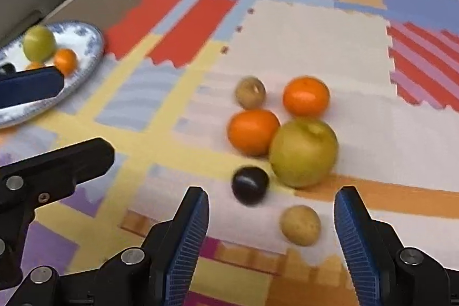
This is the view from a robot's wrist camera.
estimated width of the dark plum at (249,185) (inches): 1.0
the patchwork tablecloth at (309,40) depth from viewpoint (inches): 14.8
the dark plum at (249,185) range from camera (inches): 8.4
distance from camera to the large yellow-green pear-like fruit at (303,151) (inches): 8.2
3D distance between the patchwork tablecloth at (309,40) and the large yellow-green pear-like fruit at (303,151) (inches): 7.9
